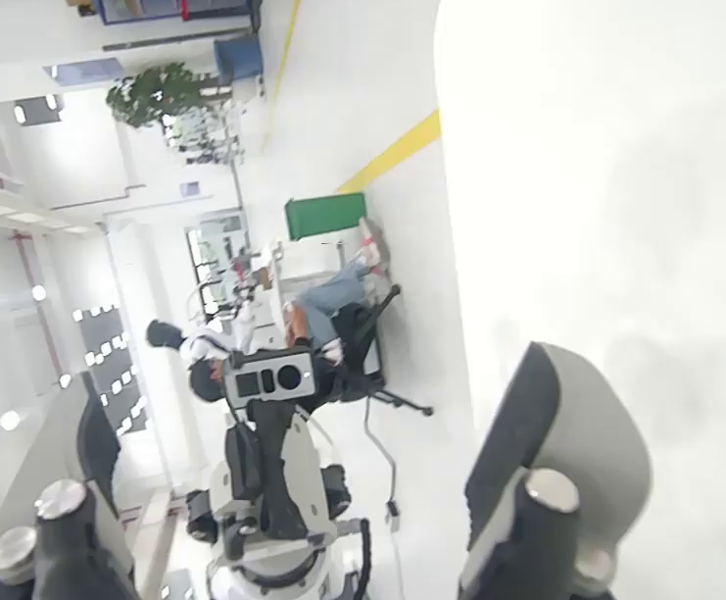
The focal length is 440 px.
Input: The green bin near column 326, row 217 is less than 600 centimetres from camera, true?
Output: Yes
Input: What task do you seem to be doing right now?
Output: No clear task can be made out, as nothing is visibly being held between my gripper's fingers.
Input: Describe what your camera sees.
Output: A sideways view of a bright indoor workspace shows gripper fingers and a robot arm with a camera-like device in front, with seated people, a green box, a plant and yellow floor lines beyond and a blank white surface on the right.
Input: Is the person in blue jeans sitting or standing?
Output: The person in blue jeans is sitting on a chair.
